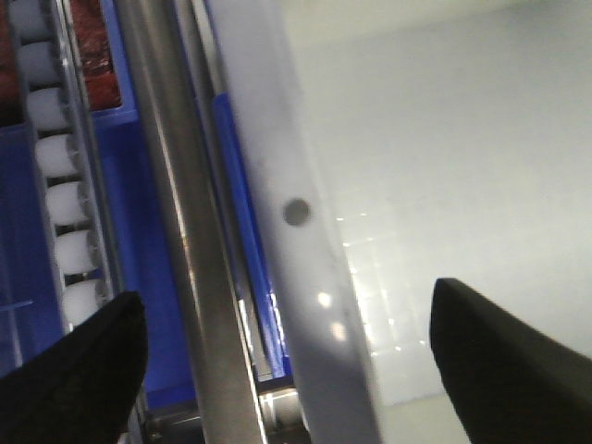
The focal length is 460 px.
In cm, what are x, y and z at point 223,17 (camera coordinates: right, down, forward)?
(-1.6, -5.0, 12.4)

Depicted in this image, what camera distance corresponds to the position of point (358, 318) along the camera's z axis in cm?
11.4

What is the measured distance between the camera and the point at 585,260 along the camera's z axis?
329 millimetres

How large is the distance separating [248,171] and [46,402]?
0.223 ft

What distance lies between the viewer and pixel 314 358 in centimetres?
11.2

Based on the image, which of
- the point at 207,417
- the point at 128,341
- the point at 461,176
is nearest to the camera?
the point at 128,341

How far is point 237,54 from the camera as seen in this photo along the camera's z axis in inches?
4.83

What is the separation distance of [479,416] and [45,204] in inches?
12.94

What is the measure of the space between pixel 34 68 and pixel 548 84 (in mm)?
396

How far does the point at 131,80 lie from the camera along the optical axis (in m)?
0.314

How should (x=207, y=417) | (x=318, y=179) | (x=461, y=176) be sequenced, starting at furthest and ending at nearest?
(x=461, y=176)
(x=207, y=417)
(x=318, y=179)

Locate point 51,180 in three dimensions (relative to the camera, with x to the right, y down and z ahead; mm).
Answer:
(-174, -16, 347)

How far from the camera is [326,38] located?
33.2 centimetres

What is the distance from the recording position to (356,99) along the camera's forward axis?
34.2cm

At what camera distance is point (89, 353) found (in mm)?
85

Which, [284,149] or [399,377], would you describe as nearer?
[284,149]

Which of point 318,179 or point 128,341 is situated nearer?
point 128,341

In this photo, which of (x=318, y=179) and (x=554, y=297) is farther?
(x=554, y=297)

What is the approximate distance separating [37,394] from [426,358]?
27.5 centimetres

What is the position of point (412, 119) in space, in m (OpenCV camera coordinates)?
(0.098, -0.062, 0.345)

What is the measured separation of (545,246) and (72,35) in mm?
399

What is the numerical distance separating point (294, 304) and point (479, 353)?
0.043m

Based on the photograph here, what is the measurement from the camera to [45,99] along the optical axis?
1.145 feet
